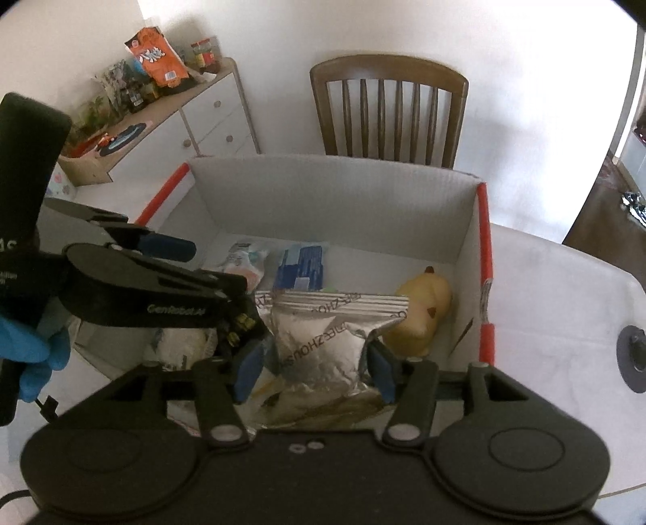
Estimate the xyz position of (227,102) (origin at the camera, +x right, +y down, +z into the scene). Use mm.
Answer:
(-293, -574, 847)

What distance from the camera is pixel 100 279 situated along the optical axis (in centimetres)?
9.3

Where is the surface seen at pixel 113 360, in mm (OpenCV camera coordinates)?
(-173, 72, 207)

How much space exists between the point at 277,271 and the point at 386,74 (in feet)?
2.45

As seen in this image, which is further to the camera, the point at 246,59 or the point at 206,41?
the point at 246,59

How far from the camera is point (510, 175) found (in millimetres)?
847

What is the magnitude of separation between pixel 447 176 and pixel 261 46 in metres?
0.90

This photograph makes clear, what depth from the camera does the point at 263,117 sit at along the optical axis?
99.0 centimetres

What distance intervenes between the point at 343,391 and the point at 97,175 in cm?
69.8

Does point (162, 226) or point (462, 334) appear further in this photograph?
point (162, 226)

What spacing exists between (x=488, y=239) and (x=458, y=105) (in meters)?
0.71

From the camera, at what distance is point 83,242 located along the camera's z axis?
4.44 inches

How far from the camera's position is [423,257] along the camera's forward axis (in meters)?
0.29

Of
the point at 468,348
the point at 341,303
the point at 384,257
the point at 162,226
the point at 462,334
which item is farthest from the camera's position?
the point at 384,257

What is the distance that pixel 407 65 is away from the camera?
25.88 inches

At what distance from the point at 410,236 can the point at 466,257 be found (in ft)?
0.20

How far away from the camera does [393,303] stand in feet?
0.46

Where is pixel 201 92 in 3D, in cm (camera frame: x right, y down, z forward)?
(-33.9, -54.2, 72.0)

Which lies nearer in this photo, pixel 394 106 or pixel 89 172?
pixel 89 172

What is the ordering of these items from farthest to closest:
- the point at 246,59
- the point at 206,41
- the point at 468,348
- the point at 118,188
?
the point at 246,59, the point at 206,41, the point at 118,188, the point at 468,348

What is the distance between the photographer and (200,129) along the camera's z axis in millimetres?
771

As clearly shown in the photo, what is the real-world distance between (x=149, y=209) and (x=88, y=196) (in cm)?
46.6

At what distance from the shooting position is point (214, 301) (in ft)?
0.49
